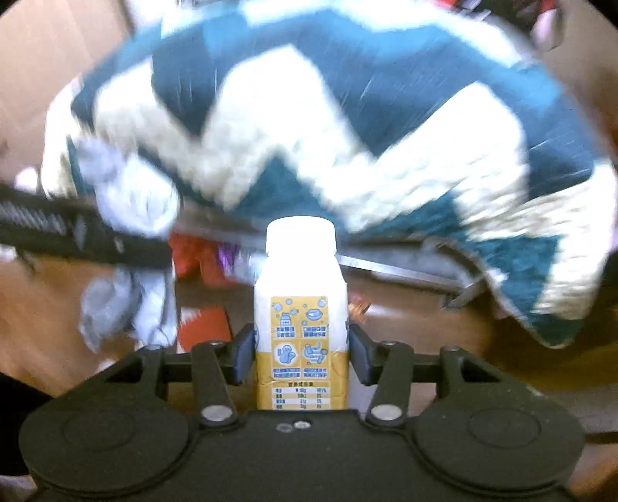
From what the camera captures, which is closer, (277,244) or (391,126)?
(277,244)

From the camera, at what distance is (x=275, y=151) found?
21.9 cm

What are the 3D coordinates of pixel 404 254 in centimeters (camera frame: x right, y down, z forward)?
(14.5, -1.2, 40.1)

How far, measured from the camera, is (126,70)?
20.7 centimetres

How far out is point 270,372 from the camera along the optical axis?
0.12 m

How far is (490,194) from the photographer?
0.640 feet

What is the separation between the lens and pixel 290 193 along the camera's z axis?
261 mm

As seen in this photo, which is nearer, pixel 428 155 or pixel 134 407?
pixel 134 407

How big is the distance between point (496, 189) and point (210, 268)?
465 mm

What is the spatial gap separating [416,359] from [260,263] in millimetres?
418

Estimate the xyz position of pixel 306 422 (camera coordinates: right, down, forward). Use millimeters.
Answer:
(0, 34, 55)

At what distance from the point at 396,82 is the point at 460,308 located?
0.43 meters

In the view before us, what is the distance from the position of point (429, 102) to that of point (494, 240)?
0.19 m

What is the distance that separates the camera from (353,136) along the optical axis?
18.9 centimetres

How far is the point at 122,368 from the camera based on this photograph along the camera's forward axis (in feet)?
0.23

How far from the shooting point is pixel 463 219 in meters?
0.24

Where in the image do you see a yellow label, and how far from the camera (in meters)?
(300,309), 0.118 meters

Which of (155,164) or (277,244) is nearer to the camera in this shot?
(277,244)
